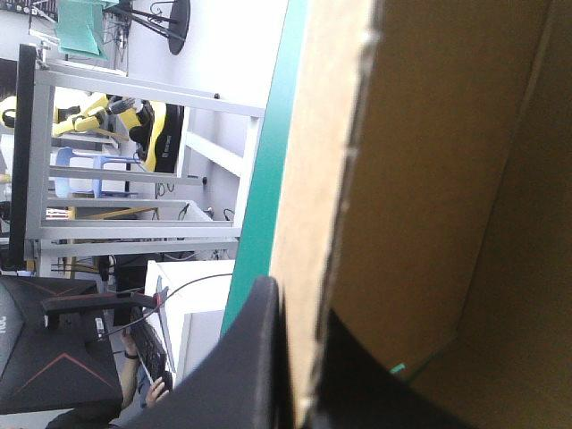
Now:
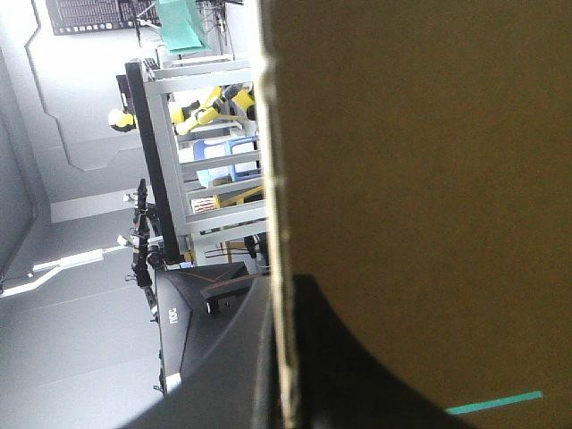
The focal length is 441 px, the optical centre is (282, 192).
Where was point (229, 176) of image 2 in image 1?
[91, 193]
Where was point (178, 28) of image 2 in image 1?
[76, 29]
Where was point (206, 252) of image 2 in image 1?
[52, 264]
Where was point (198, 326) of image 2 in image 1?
[29, 340]
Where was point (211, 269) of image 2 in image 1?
[54, 282]
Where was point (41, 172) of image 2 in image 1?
out of view
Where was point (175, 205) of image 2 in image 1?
[33, 205]
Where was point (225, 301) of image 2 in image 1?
[67, 317]
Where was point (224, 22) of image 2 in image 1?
[125, 40]
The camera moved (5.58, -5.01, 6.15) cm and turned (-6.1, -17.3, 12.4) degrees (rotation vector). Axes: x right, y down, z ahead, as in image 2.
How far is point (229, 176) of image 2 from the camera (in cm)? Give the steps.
Same point in image 1: (91, 193)
Lens distortion: small
Without the rotation = (91, 193) rotated by (6.1, 17.3, -12.4) degrees = (233, 172)
Shift in x = 233 - 229 = 4 px, too small to triangulate
Estimated depth ~ 383.2 cm
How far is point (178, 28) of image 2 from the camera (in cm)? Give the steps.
Same point in image 1: (76, 29)
Lens distortion: small
Without the rotation = (76, 29) rotated by (6.1, 17.3, -12.4) degrees = (184, 25)
Shift in x = 184 - 178 = 6 px, too small to triangulate
Estimated depth ~ 348.9 cm
